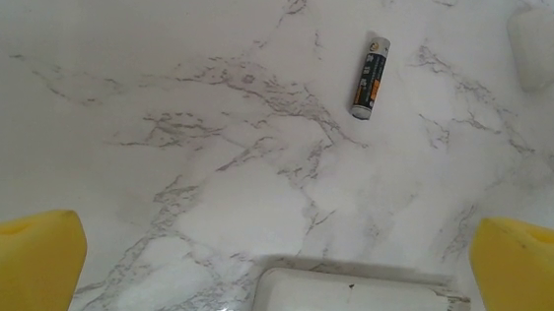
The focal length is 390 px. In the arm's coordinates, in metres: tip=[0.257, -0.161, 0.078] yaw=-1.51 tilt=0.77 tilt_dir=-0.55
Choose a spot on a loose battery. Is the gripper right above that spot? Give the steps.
Loose battery: pixel (370, 76)
Spot straight below the gripper: (195, 200)
Offset right in the image ≈ 0.084 m
Offset up in the image ≈ 0.058 m
Image right, in the arm's axes = (cos(yaw), sin(yaw)) = (cos(-1.51), sin(-1.51)) = (0.061, -0.998)
Image up, in the arm's axes = (-sin(yaw), cos(yaw)) = (0.998, 0.061)
Move = offset right × image right + offset up × image up = 0.084 × (0.061, -0.998) + 0.058 × (0.998, 0.061) = (0.063, -0.080) m
New position = tip + move = (0.257, -0.161) + (0.063, -0.080) = (0.320, -0.241) m
Distance to move = √(0.063² + (-0.080)²) = 0.102 m
Lined up (within 0.02 m)? 0.102 ≥ 0.02, so no
